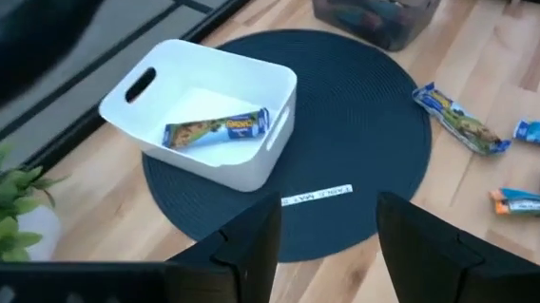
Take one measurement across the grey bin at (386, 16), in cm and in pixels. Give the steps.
Actual span: about 19.2 cm
Edges: (315, 15), (433, 15)
Span in pixels = 433 - 315 = 118 px
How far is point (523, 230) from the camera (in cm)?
32.7
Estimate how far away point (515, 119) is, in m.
0.41
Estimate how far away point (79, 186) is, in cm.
38.0
